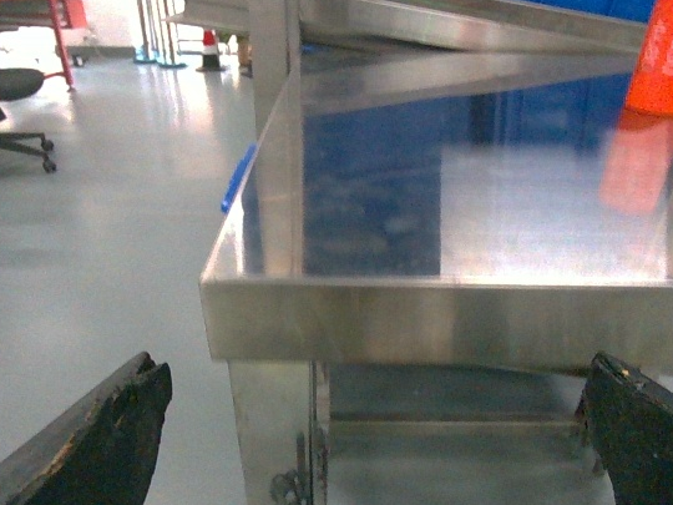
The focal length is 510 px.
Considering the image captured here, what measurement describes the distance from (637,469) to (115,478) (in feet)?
0.285

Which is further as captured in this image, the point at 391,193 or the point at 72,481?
the point at 391,193

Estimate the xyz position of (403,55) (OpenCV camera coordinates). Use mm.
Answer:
(86, -259, 658)

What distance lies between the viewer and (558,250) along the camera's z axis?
22.2cm

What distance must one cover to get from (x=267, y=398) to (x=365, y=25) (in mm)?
574

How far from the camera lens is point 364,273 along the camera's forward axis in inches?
7.83

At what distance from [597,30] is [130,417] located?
817 millimetres

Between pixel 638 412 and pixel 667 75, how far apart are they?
0.405 metres

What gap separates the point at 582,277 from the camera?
0.665 feet

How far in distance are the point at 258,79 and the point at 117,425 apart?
661 mm

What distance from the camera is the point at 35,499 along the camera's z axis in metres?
0.062

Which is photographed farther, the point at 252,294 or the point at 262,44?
the point at 262,44

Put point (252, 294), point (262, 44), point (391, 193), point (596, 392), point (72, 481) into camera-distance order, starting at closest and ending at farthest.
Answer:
point (72, 481), point (596, 392), point (252, 294), point (391, 193), point (262, 44)

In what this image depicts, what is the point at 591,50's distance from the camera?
27.06 inches

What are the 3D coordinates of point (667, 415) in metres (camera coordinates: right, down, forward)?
(0.051, 0.025, 0.077)

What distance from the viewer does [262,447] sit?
257mm

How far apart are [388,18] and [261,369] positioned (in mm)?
578

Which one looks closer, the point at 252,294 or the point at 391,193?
the point at 252,294

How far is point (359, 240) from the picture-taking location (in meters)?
0.223

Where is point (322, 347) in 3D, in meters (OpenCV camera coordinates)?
(-0.006, 0.039, 0.205)

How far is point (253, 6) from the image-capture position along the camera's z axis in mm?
638

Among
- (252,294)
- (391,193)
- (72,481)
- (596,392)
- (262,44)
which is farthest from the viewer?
(262,44)

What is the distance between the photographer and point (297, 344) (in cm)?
20.4
